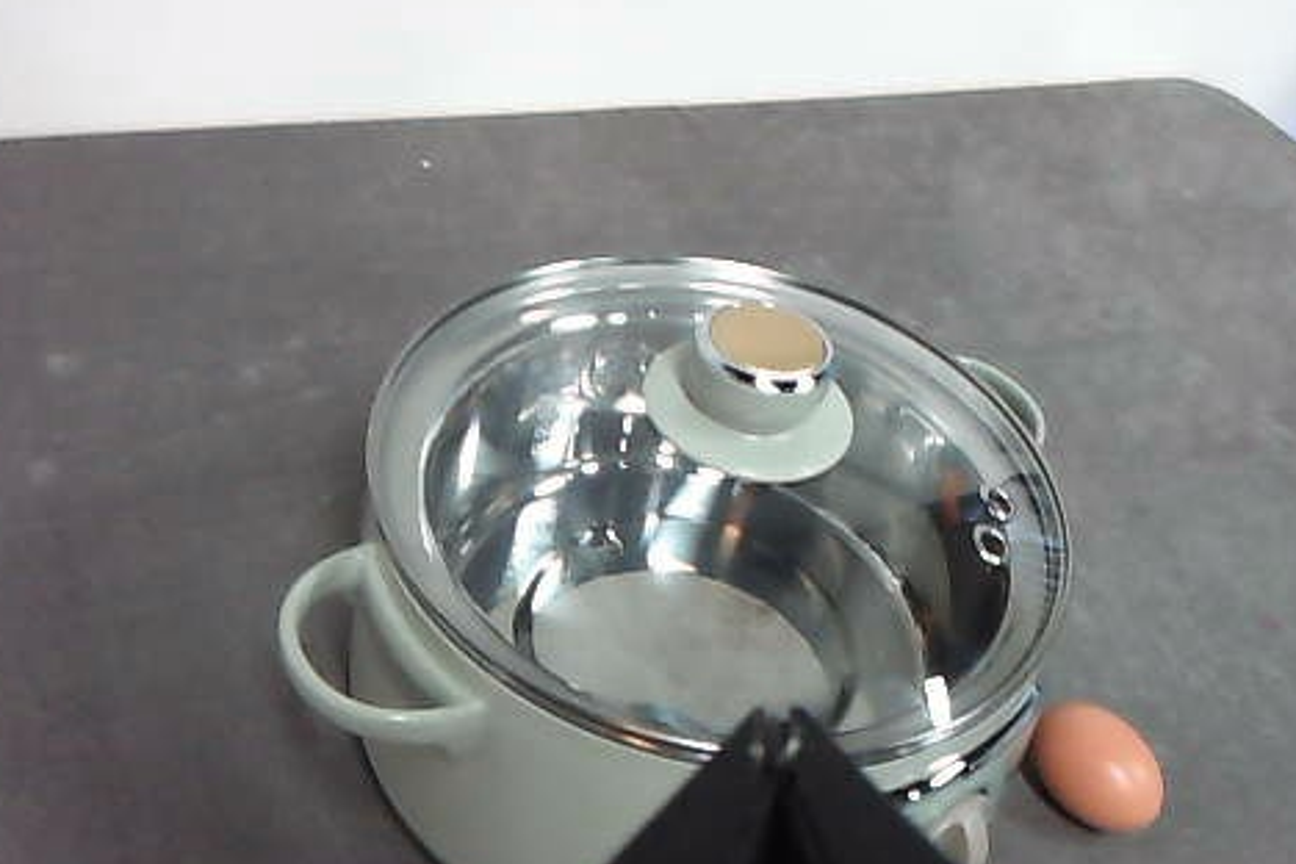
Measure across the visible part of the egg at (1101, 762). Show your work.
Physical size: about 4.3 cm
Opposite edges: (1059, 805), (1134, 730)
Apparent size = sqrt((1134 - 1059)^2 + (805 - 730)^2) = 106 px
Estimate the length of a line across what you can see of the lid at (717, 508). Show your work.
Physical size: about 23.8 cm
Opposite edges: (374, 503), (1060, 514)
Apparent size = sqrt((1060 - 374)^2 + (514 - 503)^2) = 686 px
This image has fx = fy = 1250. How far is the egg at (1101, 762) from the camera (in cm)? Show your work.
Distance = focal length * physical size / apparent size = 1250 * 4.3 / 106 = 50.7 cm
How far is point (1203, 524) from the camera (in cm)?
68.6
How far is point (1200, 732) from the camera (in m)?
0.579
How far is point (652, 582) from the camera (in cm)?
53.0
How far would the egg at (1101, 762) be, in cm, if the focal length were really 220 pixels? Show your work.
Distance = focal length * physical size / apparent size = 220 * 4.3 / 106 = 8.9 cm
